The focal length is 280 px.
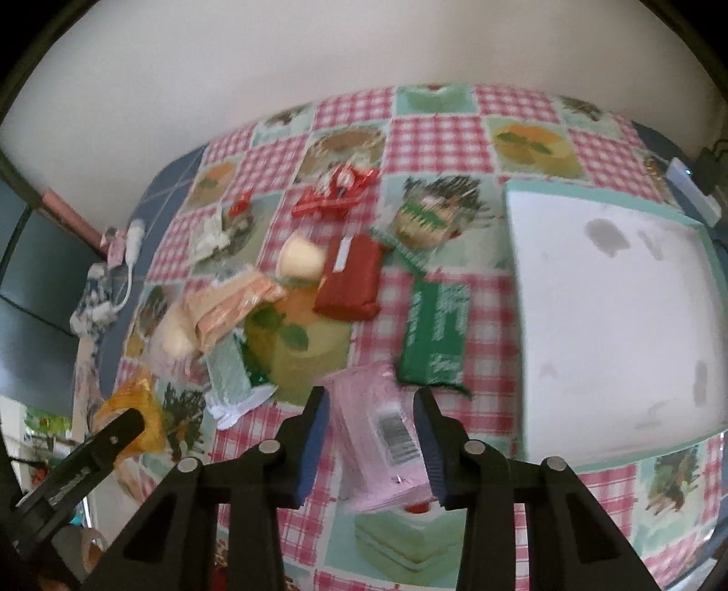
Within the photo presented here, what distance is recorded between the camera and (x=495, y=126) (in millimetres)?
268

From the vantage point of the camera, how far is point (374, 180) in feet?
0.92

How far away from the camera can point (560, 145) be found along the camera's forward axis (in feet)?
0.78

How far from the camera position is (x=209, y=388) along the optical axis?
8.19 inches

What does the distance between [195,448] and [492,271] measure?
0.32 m

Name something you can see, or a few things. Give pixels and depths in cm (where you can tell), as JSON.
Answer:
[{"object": "green packet", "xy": [437, 331], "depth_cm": 18.0}, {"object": "power strip", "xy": [687, 186]}, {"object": "pink packet", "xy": [378, 427]}, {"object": "white tray", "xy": [609, 313], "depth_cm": 16.8}, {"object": "red packet", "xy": [351, 277], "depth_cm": 21.1}, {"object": "jelly cup", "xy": [300, 259], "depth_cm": 22.7}]

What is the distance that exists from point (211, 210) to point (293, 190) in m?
0.15

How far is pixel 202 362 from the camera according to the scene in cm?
22.2

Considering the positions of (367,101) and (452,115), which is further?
(367,101)

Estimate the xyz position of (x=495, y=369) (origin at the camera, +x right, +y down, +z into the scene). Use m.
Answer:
(0.091, 0.035, 0.185)

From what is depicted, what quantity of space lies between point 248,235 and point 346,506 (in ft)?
0.98

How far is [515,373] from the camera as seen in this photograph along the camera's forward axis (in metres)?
0.18

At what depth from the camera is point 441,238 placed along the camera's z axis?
217mm

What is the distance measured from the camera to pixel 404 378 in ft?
0.58

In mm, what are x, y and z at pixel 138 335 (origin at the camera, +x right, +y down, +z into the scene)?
(-336, 22, 306)

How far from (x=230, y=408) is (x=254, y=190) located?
0.943 feet

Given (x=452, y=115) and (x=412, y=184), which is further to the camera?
(x=452, y=115)

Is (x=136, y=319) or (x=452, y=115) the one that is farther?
(x=136, y=319)
